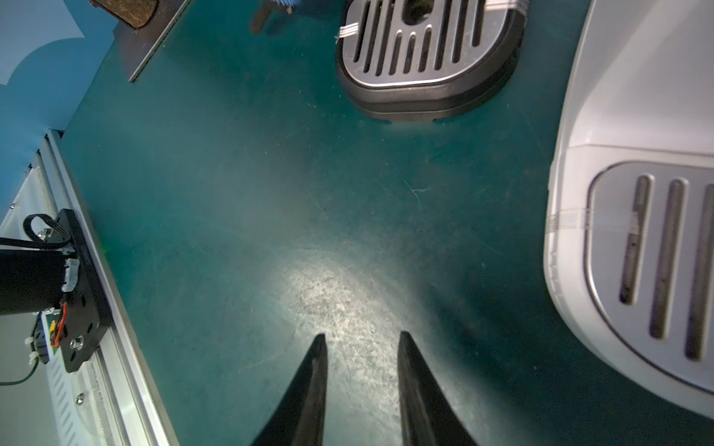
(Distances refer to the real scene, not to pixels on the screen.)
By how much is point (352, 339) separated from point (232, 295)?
0.109 meters

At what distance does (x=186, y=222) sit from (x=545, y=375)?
0.952 feet

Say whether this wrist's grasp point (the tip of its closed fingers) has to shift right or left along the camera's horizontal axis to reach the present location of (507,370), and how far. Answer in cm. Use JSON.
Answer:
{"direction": "right", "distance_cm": 7.4}

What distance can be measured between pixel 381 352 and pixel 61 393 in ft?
1.183

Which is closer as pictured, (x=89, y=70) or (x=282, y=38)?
(x=282, y=38)

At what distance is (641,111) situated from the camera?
10.5cm

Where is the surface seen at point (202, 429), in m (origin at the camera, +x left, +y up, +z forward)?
(0.116, -0.151, 0.189)

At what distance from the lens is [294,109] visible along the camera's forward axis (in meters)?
0.214

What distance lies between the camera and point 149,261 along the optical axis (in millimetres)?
255

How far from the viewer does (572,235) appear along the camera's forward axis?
0.356 feet

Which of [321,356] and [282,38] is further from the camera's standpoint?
[282,38]

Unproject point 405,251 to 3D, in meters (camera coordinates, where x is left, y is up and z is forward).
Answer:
(-0.031, -0.020, 0.154)

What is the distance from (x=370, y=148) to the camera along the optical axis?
17.8 cm

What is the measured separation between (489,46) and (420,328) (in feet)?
0.497

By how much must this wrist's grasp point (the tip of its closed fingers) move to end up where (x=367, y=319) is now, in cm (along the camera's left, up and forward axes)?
(-0.7, -0.9, 6.0)

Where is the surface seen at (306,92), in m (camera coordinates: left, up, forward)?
(0.041, 0.098, 0.212)

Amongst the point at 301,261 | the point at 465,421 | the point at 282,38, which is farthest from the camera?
the point at 282,38

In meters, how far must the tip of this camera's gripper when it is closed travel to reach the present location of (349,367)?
0.069

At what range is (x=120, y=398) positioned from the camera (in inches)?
9.09

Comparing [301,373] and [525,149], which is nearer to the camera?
[301,373]

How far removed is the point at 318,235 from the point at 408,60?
0.123 m

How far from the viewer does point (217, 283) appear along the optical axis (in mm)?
212

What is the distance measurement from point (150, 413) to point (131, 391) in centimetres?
3.6

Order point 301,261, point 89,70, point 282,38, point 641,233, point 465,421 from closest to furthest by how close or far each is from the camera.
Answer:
point 641,233
point 465,421
point 301,261
point 282,38
point 89,70

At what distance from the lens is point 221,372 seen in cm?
19.2

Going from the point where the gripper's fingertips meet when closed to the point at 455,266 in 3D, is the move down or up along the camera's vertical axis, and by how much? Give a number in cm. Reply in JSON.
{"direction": "up", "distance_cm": 2.4}

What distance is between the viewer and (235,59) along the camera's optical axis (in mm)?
262
